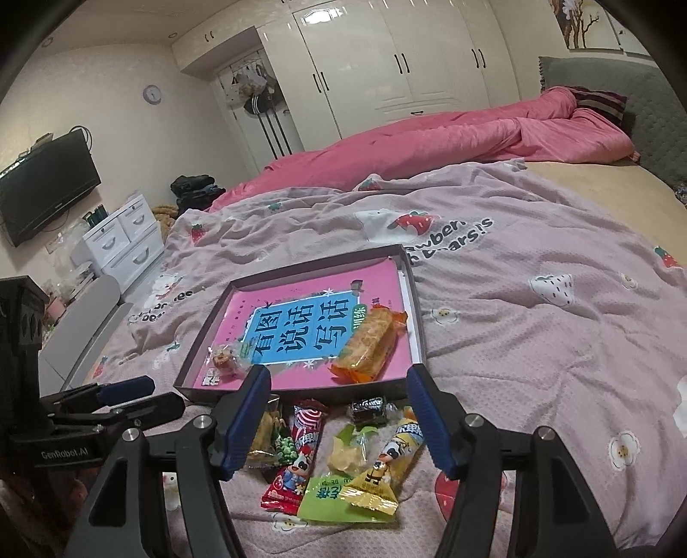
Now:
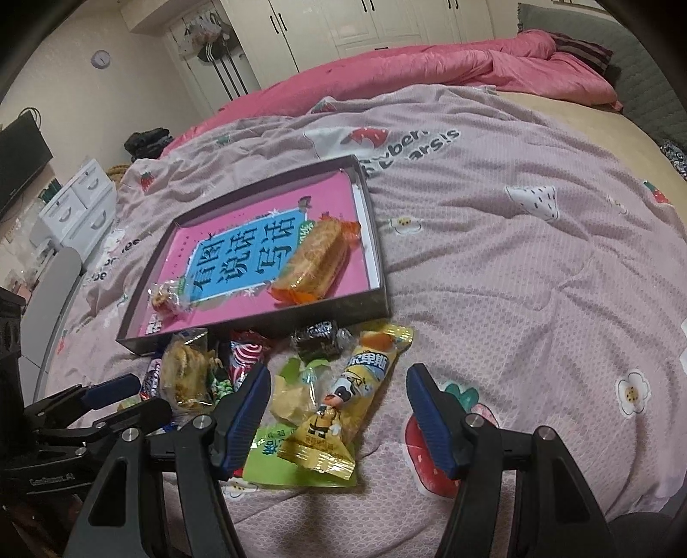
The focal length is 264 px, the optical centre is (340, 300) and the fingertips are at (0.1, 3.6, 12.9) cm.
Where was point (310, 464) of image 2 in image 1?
[363, 503]
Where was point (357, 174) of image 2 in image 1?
[403, 263]
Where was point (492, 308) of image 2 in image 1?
[509, 390]
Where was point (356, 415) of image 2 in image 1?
[399, 470]
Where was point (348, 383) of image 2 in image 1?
[396, 446]
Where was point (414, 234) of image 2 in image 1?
[451, 324]
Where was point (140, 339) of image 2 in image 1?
[198, 390]
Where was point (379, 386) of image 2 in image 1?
[418, 449]
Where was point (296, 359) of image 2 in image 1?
[351, 425]
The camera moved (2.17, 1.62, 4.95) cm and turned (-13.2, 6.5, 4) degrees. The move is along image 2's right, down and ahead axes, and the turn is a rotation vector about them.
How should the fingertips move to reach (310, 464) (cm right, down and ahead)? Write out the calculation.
Match in image 1: (363, 503)
Lens distortion: too large to triangulate
Depth by eye ≈ 11.4 cm
Right of the camera ≈ -1.5 cm
Down from the camera ≈ 8.3 cm
Offset = (right, down, depth) - fingertips = (-1.5, 8.3, 11.4) - (0.1, 3.6, 12.9) = (-1.6, 4.7, -1.5) cm
Would the fingertips close on that exact spot? no
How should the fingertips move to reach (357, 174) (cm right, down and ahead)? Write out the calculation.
Match in image 1: (403, 263)
Lens distortion: too large to triangulate
Depth by eye ≈ 29.5 cm
Right of the camera ≈ 2.1 cm
Down from the camera ≈ -15.2 cm
Offset = (right, down, depth) - fingertips = (2.1, -15.2, 29.5) - (0.1, 3.6, 12.9) = (2.0, -18.8, 16.6) cm
Would the fingertips close on that exact spot? no
